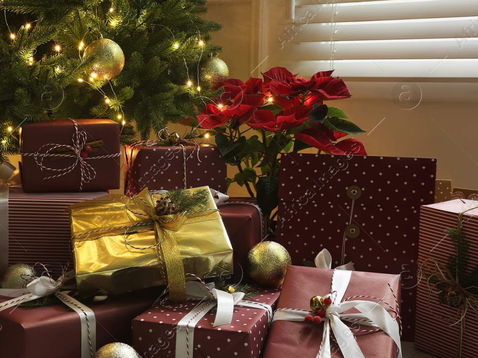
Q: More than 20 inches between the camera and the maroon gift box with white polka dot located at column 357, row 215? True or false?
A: True.
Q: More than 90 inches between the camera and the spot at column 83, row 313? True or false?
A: False.
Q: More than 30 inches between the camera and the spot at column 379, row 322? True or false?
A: True.
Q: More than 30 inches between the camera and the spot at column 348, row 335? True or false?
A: True.
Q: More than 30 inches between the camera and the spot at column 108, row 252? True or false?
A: True.
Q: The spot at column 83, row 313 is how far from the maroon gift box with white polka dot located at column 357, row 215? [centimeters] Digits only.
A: 43.4
